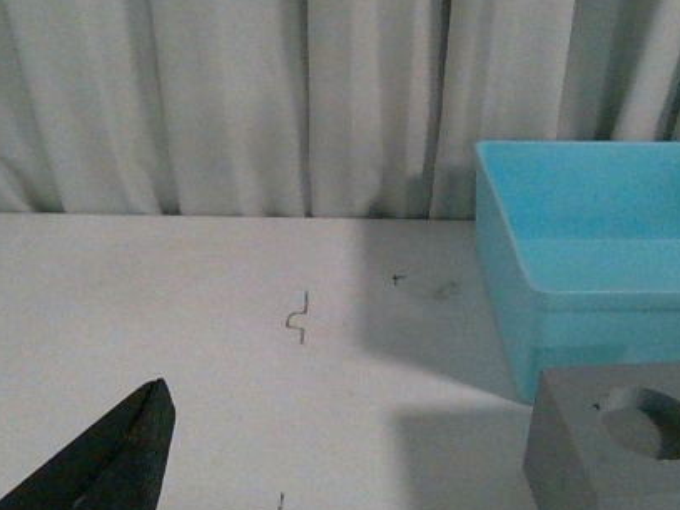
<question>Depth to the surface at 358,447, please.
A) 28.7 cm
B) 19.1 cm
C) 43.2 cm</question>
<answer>C) 43.2 cm</answer>
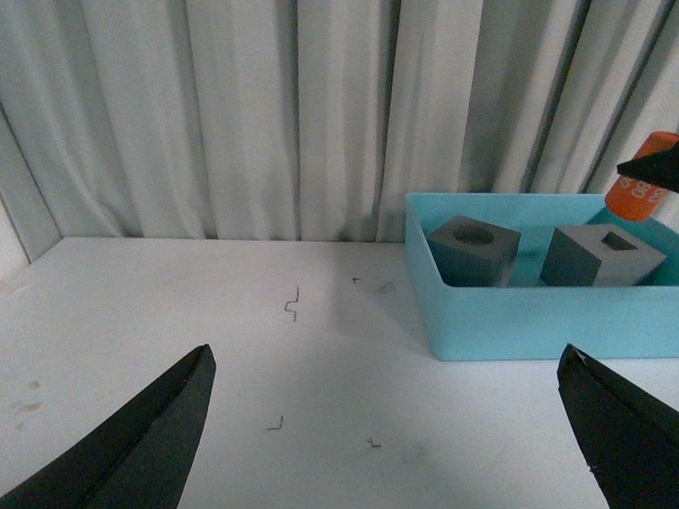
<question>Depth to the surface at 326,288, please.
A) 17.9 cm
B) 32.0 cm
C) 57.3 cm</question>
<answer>C) 57.3 cm</answer>
